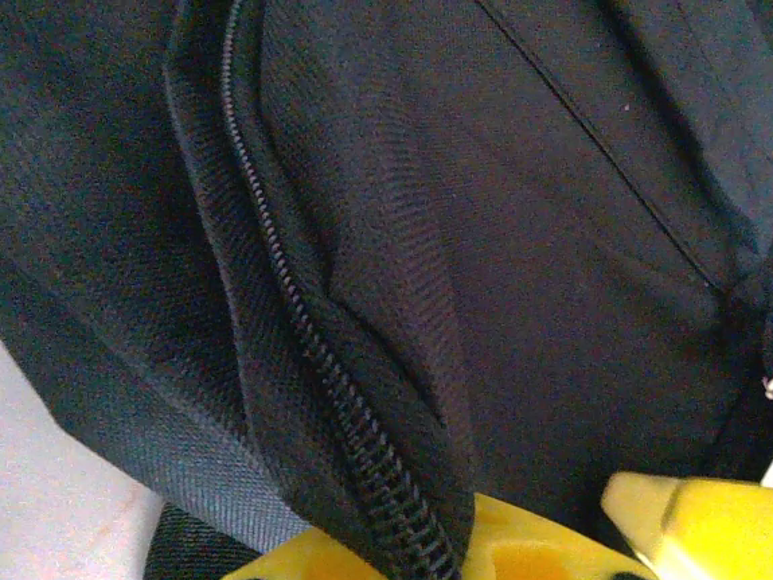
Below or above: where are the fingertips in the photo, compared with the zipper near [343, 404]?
below
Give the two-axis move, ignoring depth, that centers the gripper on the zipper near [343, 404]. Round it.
1 in left; 1 in up
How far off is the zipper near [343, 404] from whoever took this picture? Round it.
3 in
